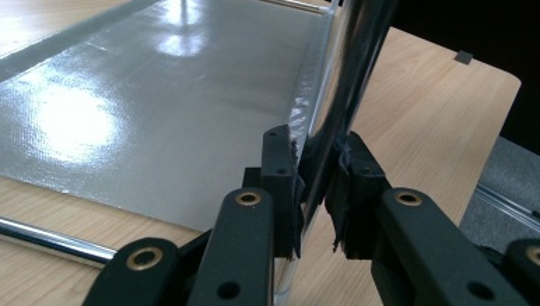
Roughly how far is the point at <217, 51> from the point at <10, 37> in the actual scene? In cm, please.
19.8

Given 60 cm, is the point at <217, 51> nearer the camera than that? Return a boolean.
True

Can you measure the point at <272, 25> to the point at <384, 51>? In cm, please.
15.8

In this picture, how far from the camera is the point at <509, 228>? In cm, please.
108.5

